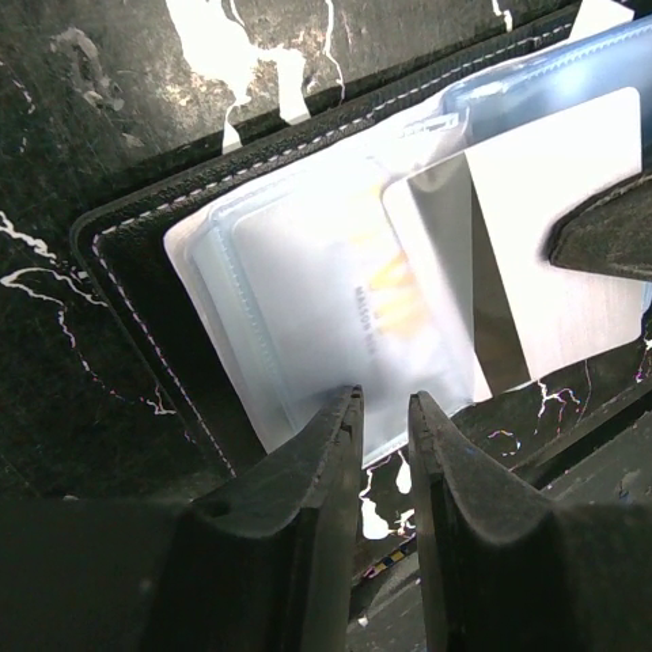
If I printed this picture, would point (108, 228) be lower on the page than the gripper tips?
no
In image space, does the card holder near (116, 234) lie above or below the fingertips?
above
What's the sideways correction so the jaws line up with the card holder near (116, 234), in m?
left 0.046 meters
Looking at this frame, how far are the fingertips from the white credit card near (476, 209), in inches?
around 2.1 inches
